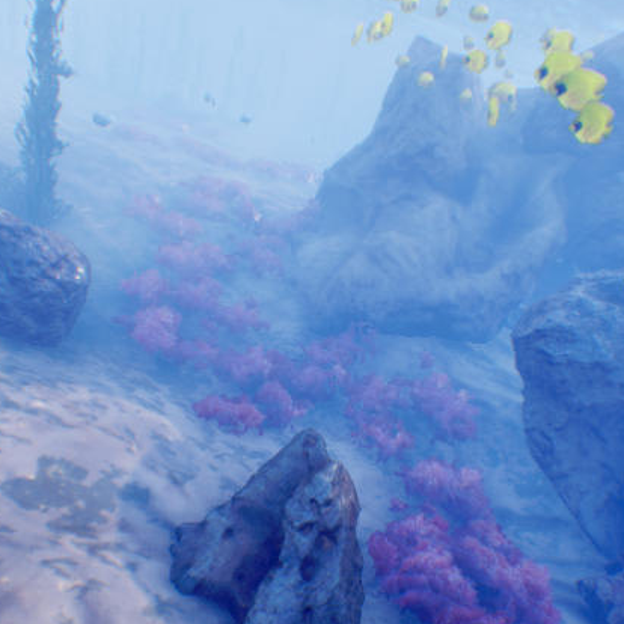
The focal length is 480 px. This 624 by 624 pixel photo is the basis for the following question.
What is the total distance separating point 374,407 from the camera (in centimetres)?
1158

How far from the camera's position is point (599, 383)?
29.5ft

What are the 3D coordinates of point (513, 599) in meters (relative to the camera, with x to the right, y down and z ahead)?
(2.96, 4.23, 6.75)

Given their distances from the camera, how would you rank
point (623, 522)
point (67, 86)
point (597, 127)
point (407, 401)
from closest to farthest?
point (597, 127), point (623, 522), point (407, 401), point (67, 86)

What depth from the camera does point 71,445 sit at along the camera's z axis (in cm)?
623

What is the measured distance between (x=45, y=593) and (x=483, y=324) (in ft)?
41.4

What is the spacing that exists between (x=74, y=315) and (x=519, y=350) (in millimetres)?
9317

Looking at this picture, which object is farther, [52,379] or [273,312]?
[273,312]

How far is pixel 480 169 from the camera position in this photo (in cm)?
1550

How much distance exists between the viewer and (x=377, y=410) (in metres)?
11.4

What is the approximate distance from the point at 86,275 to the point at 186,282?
154 inches

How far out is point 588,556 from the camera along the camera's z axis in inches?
338

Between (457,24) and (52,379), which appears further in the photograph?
(457,24)

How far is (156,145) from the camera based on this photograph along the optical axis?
2491 cm

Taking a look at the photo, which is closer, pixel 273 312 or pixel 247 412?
pixel 247 412

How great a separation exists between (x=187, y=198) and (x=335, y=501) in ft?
51.2

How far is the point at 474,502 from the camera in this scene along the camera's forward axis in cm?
925

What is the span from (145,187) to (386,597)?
16.8 meters

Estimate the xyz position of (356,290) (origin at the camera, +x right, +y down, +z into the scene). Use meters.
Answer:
(1.27, -0.57, 13.64)

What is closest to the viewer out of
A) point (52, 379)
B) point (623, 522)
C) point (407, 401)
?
point (52, 379)

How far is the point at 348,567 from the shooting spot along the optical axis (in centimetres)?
484

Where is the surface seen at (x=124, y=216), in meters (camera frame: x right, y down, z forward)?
(-6.33, -3.17, 16.78)

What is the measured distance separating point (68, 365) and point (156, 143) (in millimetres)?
18921
